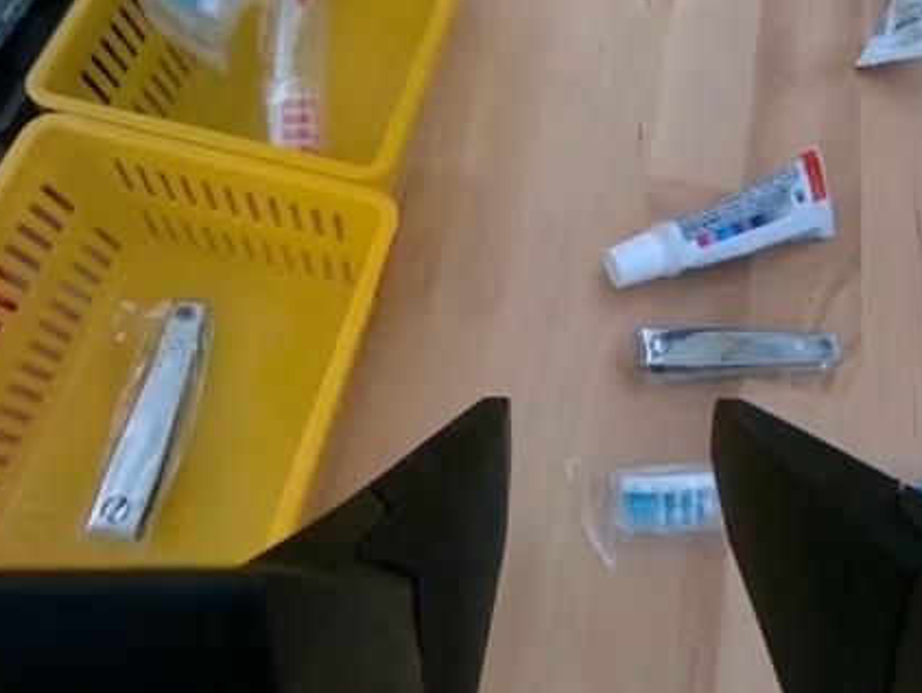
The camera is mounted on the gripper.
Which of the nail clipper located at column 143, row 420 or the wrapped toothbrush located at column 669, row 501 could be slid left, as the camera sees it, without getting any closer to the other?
The nail clipper
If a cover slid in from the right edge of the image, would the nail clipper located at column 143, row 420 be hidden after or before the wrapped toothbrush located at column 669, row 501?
After
